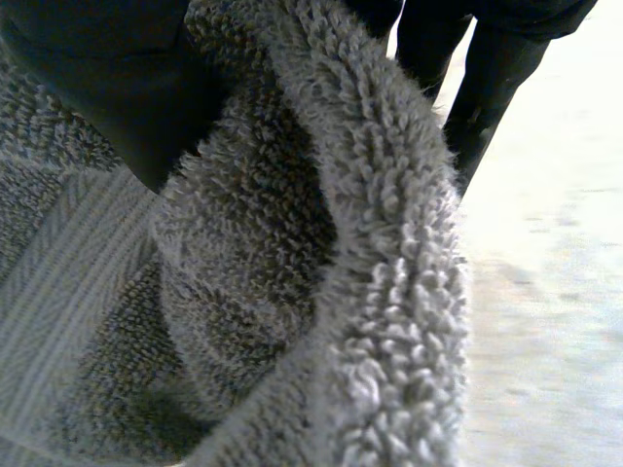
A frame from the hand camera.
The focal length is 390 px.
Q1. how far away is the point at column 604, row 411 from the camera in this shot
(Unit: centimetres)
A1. 47.4 cm

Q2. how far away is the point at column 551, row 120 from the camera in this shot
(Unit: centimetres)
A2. 61.7 cm

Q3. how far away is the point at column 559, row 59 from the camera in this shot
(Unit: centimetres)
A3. 65.6 cm

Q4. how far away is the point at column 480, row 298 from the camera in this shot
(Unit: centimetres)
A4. 52.9 cm

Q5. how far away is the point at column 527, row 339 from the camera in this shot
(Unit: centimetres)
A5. 50.8 cm

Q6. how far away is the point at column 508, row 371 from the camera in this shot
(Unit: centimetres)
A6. 49.5 cm

